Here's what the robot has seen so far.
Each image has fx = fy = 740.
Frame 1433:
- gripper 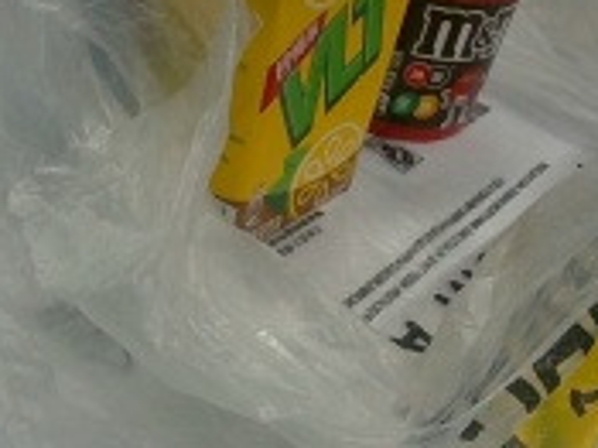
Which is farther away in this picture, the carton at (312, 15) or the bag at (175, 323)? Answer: The carton is further away.
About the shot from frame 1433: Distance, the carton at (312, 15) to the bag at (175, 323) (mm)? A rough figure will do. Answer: ~91 mm
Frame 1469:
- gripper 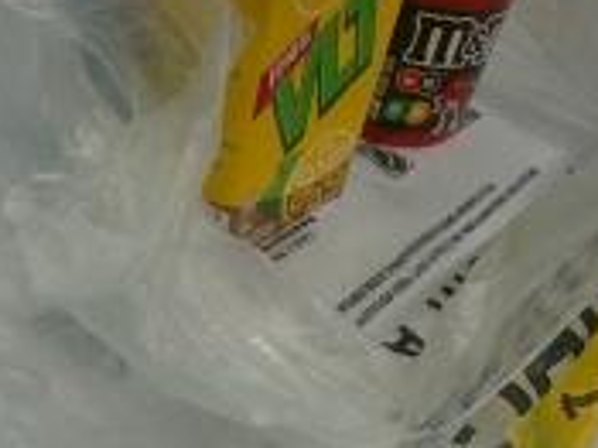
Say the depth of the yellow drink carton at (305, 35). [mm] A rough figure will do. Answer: I'd say 192 mm.
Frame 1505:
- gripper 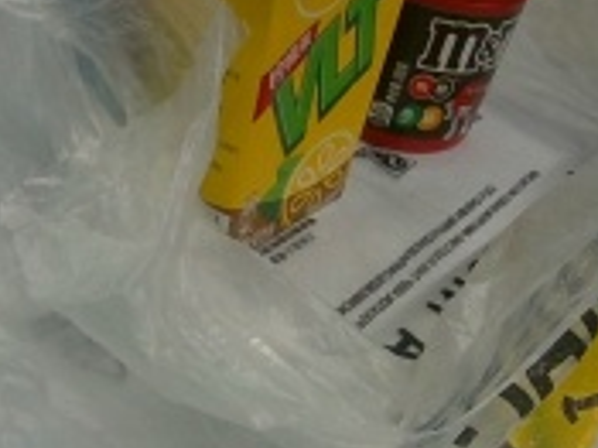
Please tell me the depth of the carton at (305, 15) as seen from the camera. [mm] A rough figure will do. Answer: That's 185 mm.
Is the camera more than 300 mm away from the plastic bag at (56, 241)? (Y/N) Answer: N.
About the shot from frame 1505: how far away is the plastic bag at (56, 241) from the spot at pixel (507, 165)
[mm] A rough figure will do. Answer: They're about 214 mm apart.
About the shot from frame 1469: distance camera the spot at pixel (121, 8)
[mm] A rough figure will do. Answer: Estimated at 175 mm.
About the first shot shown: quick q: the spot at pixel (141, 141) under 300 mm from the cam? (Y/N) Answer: Y.
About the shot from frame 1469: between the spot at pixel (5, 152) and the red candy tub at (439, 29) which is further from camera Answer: The red candy tub at (439, 29), it's more distant.
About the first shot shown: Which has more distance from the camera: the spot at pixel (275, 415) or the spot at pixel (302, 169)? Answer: The spot at pixel (302, 169) is more distant.
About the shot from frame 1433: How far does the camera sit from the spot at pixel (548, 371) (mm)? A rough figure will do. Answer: That's 170 mm.
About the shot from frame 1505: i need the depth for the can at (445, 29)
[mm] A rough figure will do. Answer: Looks like 264 mm.
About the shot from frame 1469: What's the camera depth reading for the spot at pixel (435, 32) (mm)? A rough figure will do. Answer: It's about 265 mm away.
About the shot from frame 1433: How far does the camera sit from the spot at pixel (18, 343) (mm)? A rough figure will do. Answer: The depth is 174 mm.
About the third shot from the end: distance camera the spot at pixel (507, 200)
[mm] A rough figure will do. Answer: 280 mm or so.
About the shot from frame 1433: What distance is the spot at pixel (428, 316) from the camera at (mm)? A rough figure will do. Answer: Depth: 224 mm.
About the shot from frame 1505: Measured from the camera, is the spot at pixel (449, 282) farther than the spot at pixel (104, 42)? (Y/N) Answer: Y.
